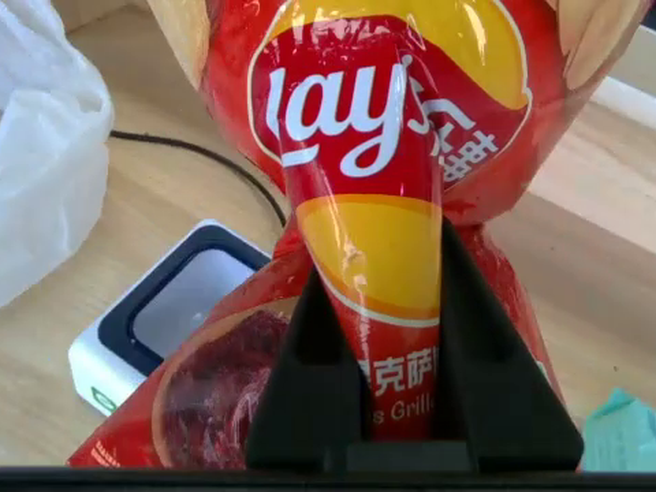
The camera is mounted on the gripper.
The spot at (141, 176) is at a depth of 37.6 cm.
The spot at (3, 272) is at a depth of 25.8 cm.
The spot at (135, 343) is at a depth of 23.5 cm.
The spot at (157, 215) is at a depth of 35.7 cm.
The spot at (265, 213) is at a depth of 38.3 cm.
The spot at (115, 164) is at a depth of 37.7 cm.
